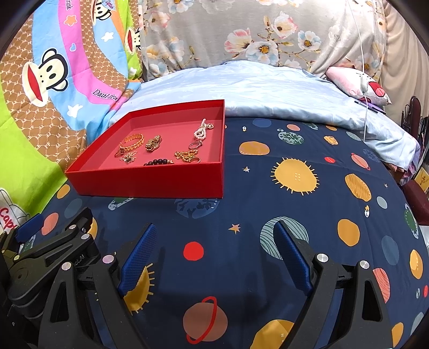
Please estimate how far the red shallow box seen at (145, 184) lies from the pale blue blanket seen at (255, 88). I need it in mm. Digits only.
472
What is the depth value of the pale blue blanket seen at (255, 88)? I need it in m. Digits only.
0.472
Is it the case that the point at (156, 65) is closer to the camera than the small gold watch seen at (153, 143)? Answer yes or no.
No
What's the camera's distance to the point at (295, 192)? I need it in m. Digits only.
0.185
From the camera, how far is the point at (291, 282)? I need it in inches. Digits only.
4.3
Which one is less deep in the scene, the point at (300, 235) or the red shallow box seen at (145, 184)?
point at (300, 235)
